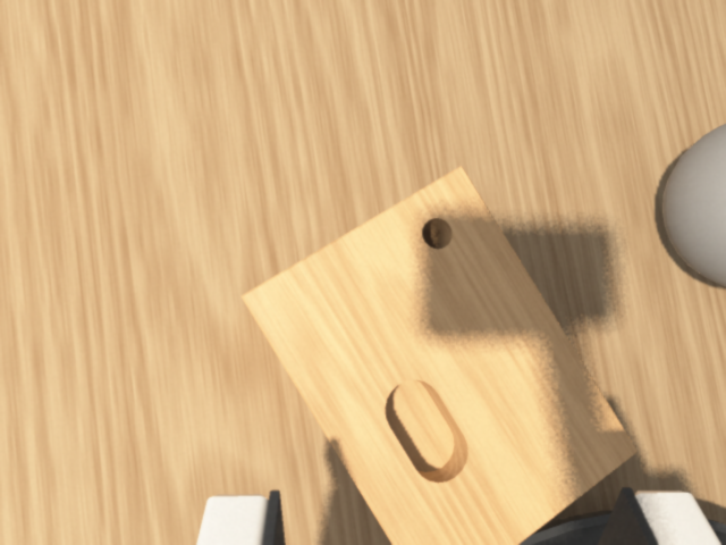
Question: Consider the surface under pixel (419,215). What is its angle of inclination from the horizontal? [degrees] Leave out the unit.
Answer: 0

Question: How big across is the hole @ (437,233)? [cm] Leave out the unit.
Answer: 1.0

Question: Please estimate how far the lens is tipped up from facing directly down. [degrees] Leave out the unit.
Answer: 11

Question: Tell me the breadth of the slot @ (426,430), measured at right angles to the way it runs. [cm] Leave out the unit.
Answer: 1.8

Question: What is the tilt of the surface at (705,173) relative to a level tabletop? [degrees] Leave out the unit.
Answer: 77

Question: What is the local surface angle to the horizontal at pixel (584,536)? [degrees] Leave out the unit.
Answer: 30

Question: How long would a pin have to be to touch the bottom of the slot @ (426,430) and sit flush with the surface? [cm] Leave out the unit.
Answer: 1.3

